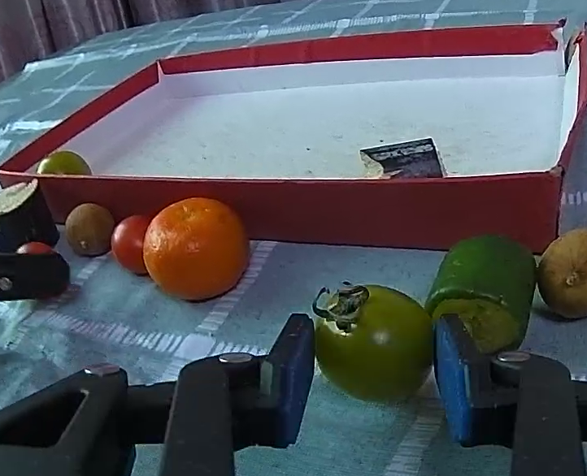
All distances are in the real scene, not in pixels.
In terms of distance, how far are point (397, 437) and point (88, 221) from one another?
192mm

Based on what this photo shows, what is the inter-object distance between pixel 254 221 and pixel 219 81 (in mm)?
227

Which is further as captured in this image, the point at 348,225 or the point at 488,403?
the point at 348,225

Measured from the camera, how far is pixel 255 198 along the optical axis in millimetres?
254

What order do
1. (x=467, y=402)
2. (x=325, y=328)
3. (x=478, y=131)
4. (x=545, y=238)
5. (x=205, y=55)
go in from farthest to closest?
(x=205, y=55)
(x=478, y=131)
(x=545, y=238)
(x=325, y=328)
(x=467, y=402)

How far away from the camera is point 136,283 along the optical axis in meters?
0.266

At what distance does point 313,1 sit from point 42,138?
1.521 ft

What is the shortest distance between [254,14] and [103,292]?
0.557 metres

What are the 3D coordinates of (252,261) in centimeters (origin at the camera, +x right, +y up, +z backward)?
(-1.8, -1.0, -26.1)

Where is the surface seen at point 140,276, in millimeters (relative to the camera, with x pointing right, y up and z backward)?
(-70, -18, -270)

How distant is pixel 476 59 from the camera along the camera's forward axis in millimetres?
365

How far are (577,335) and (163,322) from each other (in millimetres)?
153

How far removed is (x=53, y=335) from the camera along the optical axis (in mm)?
243

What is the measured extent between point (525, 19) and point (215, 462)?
1.641 ft

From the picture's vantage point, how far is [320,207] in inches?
9.53

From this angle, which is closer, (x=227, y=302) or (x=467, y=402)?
(x=467, y=402)

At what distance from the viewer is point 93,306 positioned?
257mm

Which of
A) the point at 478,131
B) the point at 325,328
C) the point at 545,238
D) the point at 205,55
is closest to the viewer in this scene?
the point at 325,328

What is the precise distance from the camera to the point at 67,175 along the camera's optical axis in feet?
1.090

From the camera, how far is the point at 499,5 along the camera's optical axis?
1.741ft

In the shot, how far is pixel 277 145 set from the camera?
1.156ft

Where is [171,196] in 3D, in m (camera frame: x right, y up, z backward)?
(-0.056, 0.018, -0.275)

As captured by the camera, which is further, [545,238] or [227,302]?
[227,302]
